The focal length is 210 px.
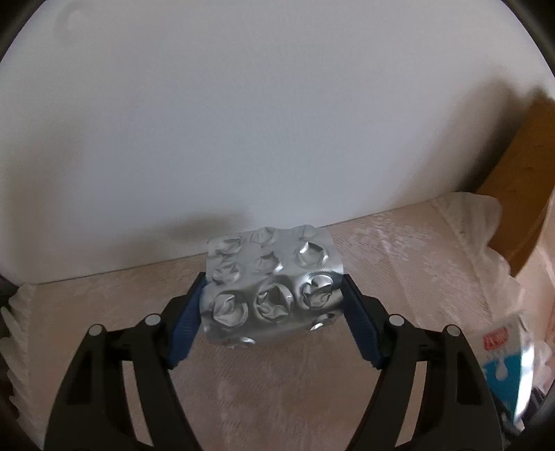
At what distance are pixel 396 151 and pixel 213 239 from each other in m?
0.153

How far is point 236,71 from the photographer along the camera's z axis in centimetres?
8.5

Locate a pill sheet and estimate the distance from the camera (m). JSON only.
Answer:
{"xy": [271, 281], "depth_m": 0.101}

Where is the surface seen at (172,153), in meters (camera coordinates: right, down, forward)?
(-0.060, -0.043, 0.113)

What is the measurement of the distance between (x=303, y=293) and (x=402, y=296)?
111 millimetres

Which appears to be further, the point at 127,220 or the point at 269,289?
the point at 127,220

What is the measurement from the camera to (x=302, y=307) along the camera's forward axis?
0.098 m

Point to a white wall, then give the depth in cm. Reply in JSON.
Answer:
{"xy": [243, 104], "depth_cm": 10.1}

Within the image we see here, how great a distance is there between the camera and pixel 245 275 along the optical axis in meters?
0.106

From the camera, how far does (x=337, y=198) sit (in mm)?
176

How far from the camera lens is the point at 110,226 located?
0.141 meters

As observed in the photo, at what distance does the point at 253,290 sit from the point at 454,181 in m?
0.266

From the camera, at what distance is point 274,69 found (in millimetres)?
88

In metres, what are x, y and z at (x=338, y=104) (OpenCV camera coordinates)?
(0.039, -0.072, 0.109)

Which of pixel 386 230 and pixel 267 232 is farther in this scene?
pixel 386 230

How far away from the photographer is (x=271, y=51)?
0.262 feet

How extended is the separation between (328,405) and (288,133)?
0.183 m

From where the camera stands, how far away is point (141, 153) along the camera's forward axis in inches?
4.16

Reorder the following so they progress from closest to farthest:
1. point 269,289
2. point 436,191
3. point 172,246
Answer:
point 269,289
point 172,246
point 436,191

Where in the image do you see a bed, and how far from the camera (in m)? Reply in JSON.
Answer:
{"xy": [278, 382], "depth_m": 0.119}
